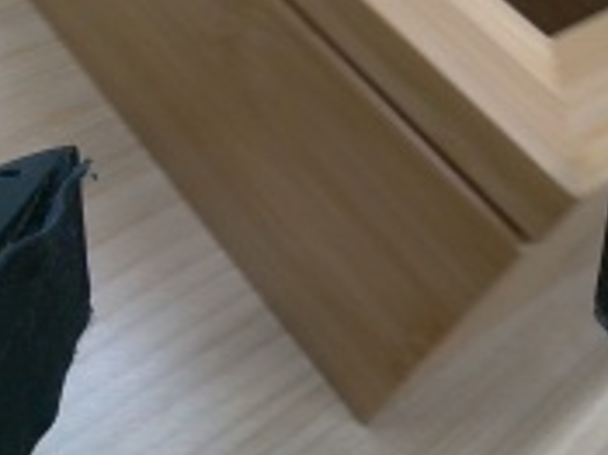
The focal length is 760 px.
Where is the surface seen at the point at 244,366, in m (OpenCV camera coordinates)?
(-0.014, 0.031, 0.174)

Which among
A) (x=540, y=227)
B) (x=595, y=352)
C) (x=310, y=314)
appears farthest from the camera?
(x=595, y=352)

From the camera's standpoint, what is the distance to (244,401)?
169mm

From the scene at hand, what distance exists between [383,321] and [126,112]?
0.306ft

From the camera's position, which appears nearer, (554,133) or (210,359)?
(554,133)

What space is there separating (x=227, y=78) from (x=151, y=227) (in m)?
0.049

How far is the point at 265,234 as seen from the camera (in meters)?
0.171

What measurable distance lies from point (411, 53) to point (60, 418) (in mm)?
103

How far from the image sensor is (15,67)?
203 millimetres

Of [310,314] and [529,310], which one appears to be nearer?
[310,314]

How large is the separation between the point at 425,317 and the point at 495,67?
4.8 cm

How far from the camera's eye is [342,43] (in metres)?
0.126

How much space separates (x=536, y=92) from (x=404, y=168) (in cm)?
2.4

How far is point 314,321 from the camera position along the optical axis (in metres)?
0.170

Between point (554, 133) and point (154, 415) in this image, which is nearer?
point (554, 133)

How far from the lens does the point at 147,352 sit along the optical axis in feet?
0.555

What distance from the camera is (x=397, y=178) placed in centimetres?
13.0

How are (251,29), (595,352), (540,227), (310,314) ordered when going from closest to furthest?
(540,227) < (251,29) < (310,314) < (595,352)

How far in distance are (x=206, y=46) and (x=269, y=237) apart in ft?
0.145

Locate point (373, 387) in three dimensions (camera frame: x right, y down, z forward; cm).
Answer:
(1.4, 3.4, 16.3)

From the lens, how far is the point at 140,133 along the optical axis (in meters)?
0.198

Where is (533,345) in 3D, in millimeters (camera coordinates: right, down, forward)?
(59, 30, 199)

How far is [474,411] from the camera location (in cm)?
18.4
